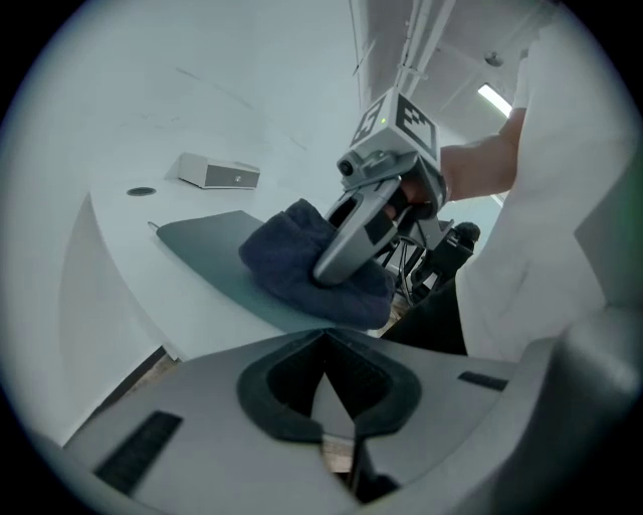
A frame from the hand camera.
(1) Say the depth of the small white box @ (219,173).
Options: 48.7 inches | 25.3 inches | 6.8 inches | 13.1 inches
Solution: 13.1 inches
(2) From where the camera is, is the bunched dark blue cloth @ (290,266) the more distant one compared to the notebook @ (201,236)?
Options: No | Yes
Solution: No
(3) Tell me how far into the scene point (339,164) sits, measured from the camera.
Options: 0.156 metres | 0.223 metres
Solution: 0.156 metres
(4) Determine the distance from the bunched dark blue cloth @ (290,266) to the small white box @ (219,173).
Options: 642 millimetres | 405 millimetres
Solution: 405 millimetres
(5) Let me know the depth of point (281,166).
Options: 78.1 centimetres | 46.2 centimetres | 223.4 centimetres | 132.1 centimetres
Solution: 78.1 centimetres
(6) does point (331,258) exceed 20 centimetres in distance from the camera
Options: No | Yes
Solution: No
